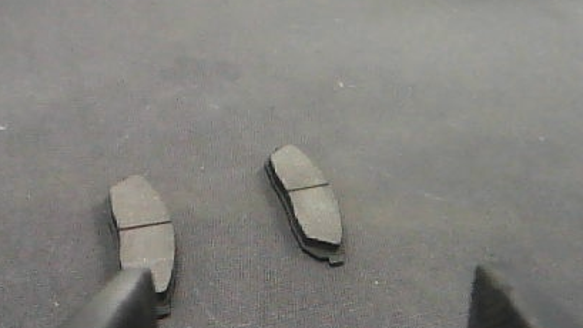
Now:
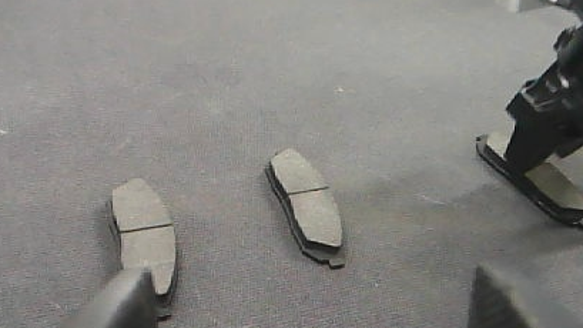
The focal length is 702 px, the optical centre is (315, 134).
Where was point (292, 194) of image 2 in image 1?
[292, 191]
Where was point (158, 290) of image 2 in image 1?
[157, 288]
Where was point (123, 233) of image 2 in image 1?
[122, 230]
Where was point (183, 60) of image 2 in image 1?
[182, 54]
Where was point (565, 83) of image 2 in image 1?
moved
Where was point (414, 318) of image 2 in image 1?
[413, 316]
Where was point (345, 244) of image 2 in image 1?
[345, 241]
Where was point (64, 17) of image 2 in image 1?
[63, 11]
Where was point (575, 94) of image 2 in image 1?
moved
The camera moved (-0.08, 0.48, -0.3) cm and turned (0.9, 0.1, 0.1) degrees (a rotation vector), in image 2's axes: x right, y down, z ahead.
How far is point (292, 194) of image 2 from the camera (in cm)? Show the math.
In image 1: (292, 191)
Lens distortion: small
With the camera's turn undone = (292, 191) rotated by (-0.9, -0.1, -0.1) degrees = (291, 202)
Disparity in y = 202 - 194 = 8 px, too small to triangulate
Depth ~ 49.3 cm
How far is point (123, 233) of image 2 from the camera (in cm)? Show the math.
In image 1: (122, 230)
Lens distortion: small
With the camera's turn undone = (122, 230) rotated by (-0.9, -0.1, -0.1) degrees = (120, 242)
Disparity in y = 242 - 233 = 9 px, too small to triangulate
Depth ~ 43.8 cm
